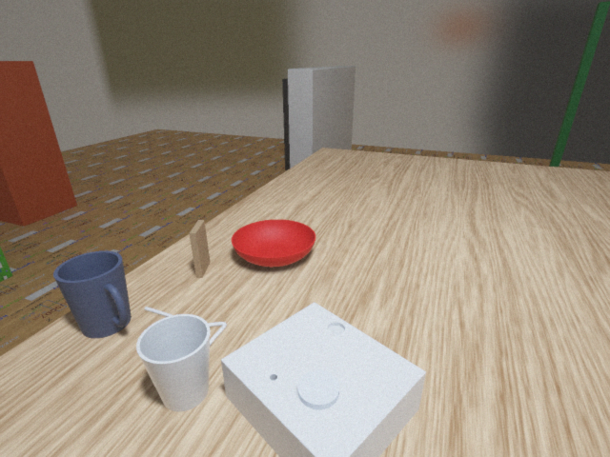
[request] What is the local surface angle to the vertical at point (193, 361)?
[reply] About 7°.
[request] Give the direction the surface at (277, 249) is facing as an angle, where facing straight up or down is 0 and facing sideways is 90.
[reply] About 0°.
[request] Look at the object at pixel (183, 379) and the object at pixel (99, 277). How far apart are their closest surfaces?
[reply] About 3.6 inches.
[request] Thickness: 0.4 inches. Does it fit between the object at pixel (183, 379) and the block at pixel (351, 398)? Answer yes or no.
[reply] Yes.
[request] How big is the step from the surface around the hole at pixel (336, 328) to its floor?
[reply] About 0.2 inches.
